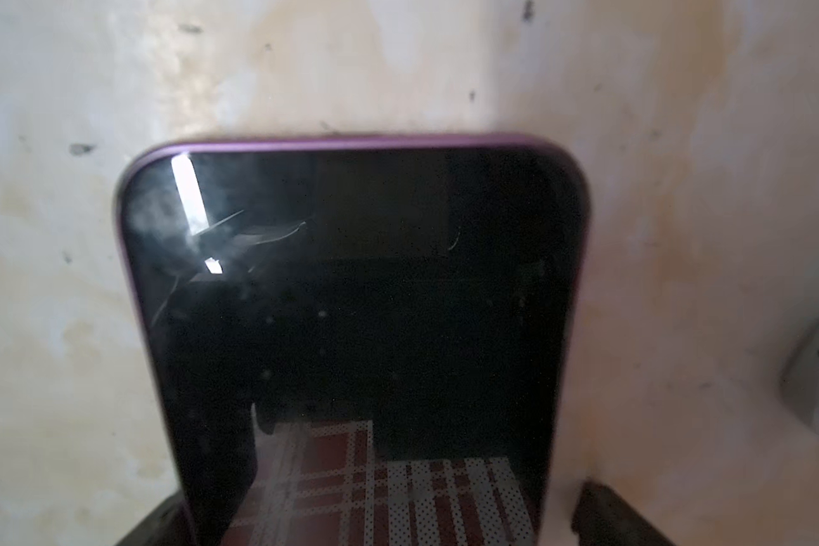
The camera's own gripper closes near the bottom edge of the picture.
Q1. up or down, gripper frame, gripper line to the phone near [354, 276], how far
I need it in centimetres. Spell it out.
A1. up six centimetres

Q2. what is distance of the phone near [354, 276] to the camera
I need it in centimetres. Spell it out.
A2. seven centimetres

